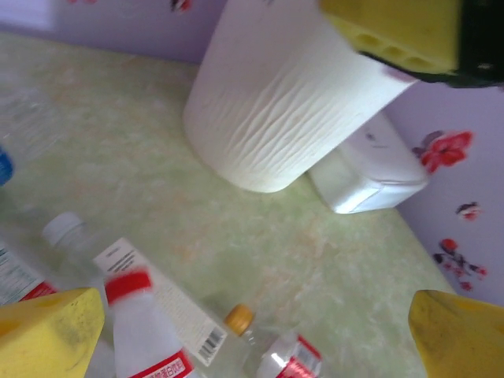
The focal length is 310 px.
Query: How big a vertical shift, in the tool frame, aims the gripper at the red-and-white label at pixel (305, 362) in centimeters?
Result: down by 20.9
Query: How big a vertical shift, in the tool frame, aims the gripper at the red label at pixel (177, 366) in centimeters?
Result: down by 11.3
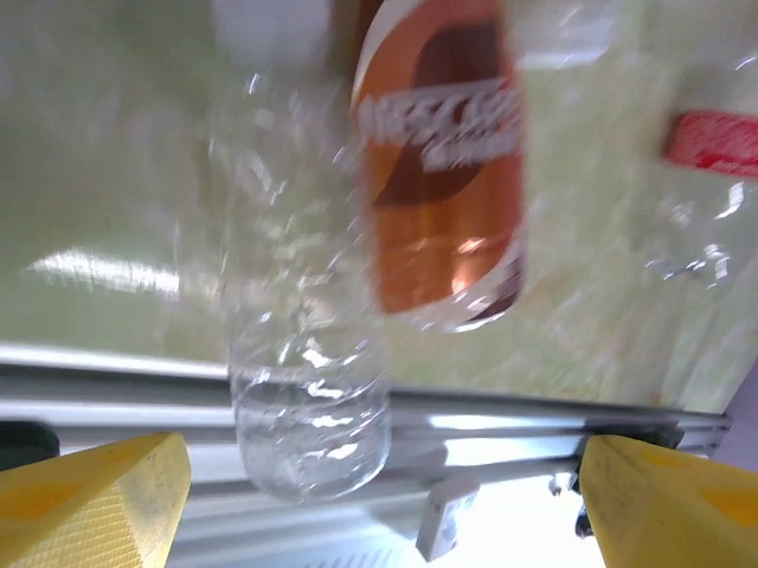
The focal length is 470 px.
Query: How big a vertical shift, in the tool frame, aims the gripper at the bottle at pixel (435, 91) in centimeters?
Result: up by 5.6
